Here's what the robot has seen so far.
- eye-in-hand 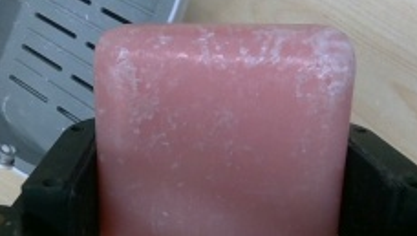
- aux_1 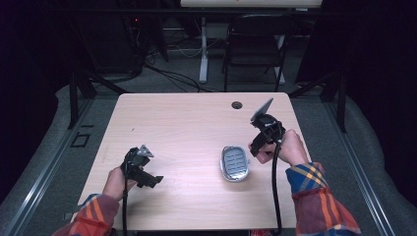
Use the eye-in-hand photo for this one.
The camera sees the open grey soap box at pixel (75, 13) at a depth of 176 millimetres.
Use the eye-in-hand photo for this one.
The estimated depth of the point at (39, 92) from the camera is 183 millimetres.
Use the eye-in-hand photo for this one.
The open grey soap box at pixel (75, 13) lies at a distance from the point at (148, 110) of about 126 millimetres.
